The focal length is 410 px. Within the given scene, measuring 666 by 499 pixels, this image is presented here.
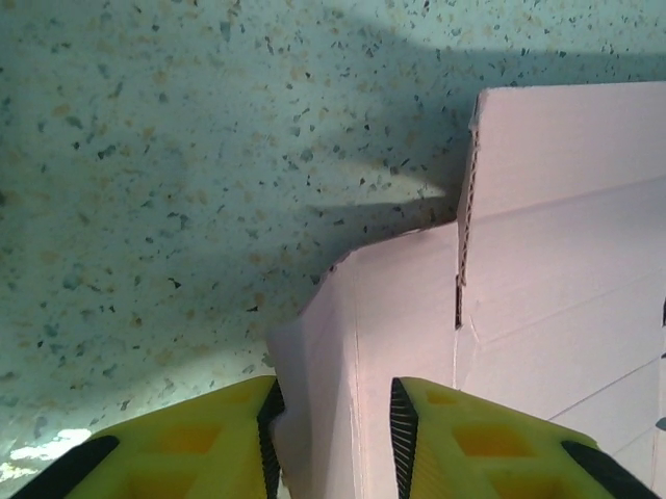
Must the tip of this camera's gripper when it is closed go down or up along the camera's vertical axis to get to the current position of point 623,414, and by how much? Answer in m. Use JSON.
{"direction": "down", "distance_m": 0.051}

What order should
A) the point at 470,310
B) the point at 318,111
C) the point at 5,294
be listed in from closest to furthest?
the point at 5,294 → the point at 318,111 → the point at 470,310

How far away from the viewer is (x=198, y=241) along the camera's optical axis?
101 mm

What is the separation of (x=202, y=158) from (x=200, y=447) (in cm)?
6.4

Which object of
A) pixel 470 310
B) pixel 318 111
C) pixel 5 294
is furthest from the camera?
pixel 470 310

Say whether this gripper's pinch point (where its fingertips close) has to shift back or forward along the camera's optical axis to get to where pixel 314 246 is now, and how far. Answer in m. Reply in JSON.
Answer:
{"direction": "forward", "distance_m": 0.022}

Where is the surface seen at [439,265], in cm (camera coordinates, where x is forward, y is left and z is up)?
(12.5, -3.3, -0.5)

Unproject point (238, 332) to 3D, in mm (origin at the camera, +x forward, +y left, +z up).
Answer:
(109, 25, -22)

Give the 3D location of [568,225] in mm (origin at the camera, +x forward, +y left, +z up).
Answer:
(153, -90, 9)

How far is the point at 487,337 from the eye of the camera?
5.69 inches

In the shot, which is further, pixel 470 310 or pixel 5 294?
pixel 470 310

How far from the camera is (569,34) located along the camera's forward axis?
15.0 cm

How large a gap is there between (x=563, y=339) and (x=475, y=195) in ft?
0.29

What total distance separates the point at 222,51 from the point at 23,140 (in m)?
0.05

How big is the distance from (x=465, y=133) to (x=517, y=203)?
0.03 m

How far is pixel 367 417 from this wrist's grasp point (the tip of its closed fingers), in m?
0.04

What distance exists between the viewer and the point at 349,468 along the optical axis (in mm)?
119

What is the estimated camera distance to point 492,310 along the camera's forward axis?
143 mm

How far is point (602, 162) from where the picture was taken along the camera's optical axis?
0.15 meters

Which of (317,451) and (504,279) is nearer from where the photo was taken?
(317,451)

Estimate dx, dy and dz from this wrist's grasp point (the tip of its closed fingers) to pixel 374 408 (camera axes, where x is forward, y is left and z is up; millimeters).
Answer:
(30, -11, -14)

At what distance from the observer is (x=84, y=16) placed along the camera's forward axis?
0.275 ft

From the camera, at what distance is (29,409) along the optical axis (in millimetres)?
89

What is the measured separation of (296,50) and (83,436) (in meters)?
0.11

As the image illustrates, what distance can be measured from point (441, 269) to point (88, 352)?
0.321 feet

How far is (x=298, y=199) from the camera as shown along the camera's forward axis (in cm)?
11.1
